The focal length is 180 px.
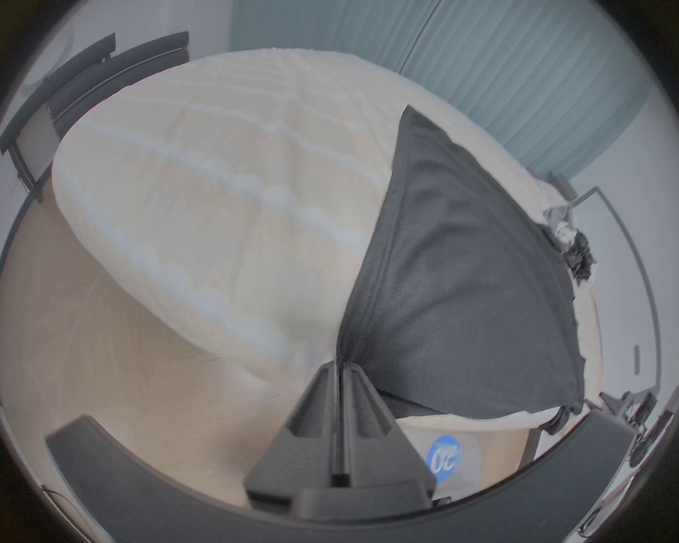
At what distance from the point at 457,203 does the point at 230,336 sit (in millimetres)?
222

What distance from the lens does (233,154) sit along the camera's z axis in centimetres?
11.4

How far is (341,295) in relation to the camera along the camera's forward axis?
10.0 centimetres

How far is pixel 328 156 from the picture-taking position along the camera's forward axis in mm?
144

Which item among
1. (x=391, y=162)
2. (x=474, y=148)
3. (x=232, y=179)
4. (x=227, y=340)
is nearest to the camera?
(x=227, y=340)

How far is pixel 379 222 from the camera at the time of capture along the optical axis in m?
0.126

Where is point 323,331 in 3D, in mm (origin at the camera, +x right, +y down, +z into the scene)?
(-7, 31, 92)

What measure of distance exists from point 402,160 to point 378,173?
4.2 cm

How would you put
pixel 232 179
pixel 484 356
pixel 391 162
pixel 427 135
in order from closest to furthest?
1. pixel 232 179
2. pixel 484 356
3. pixel 391 162
4. pixel 427 135

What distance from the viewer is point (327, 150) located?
148 millimetres

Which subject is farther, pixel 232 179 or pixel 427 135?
pixel 427 135

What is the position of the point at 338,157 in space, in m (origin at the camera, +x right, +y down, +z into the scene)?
(0.001, -0.102, 0.148)

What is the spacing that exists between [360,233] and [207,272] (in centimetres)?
9.3

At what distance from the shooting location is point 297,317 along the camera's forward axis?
3.55 inches

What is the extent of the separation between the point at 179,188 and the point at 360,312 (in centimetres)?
13.9

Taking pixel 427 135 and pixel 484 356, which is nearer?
pixel 484 356

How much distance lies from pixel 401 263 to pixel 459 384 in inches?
4.29

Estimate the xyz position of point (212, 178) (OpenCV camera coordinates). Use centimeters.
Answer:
(-8.4, -6.2, 10.0)

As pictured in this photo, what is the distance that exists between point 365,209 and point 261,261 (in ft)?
0.264

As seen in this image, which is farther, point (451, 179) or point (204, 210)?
point (451, 179)

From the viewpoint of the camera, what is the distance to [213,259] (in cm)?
8.5

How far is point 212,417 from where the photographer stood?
33.3 cm

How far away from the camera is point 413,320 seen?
0.114 m
